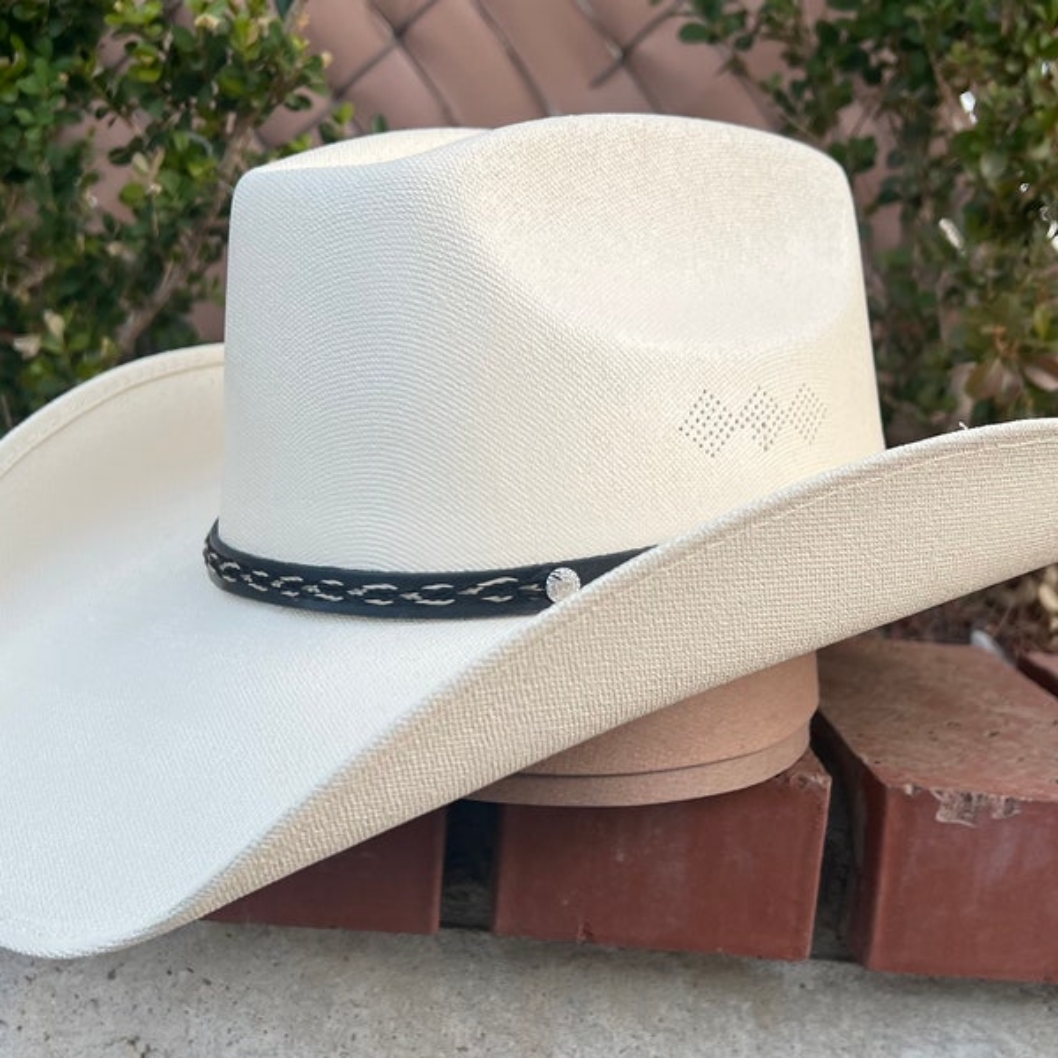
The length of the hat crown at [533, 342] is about 0.18 metres.
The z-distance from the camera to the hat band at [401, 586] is 0.53 metres.
